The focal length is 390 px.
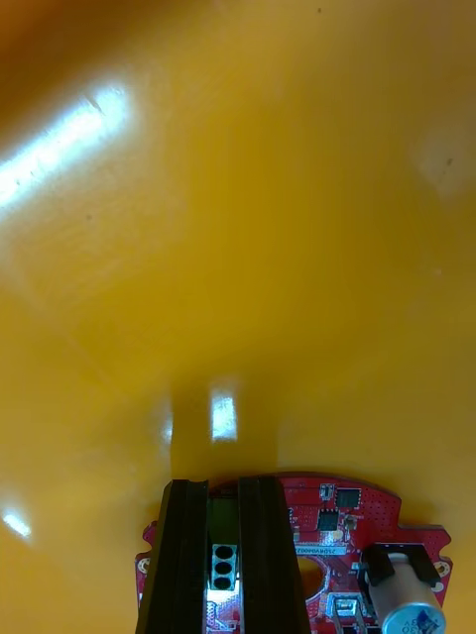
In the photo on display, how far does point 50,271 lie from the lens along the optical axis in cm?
7.6

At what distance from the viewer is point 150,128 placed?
6.4cm

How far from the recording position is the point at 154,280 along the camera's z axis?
3.02 inches

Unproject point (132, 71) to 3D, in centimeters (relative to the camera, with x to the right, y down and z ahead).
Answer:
(-1.5, -3.7, 6.1)

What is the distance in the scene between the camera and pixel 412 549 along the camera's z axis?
0.10m

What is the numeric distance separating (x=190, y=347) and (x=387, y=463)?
2.38 inches

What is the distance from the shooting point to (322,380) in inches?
3.45

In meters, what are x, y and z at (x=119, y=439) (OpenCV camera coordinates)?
(-0.027, 0.032, 0.095)

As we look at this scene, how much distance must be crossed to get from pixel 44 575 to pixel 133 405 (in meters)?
0.08

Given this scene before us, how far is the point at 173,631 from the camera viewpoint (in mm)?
65

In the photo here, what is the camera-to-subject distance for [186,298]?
3.08 inches

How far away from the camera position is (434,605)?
91 millimetres

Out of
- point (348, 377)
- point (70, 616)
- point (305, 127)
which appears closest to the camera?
point (305, 127)

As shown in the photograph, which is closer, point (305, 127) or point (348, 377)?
point (305, 127)

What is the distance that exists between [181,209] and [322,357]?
43mm

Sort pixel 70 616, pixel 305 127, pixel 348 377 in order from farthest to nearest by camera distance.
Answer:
pixel 70 616 → pixel 348 377 → pixel 305 127

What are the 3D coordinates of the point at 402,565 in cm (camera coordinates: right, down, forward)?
(4.5, 6.7, 10.0)

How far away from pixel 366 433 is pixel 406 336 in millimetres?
28

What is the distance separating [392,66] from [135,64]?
40 millimetres

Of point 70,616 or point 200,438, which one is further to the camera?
point 70,616

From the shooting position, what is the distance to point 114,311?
80mm

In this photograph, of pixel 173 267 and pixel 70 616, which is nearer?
pixel 173 267

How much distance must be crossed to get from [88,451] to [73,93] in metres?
0.08
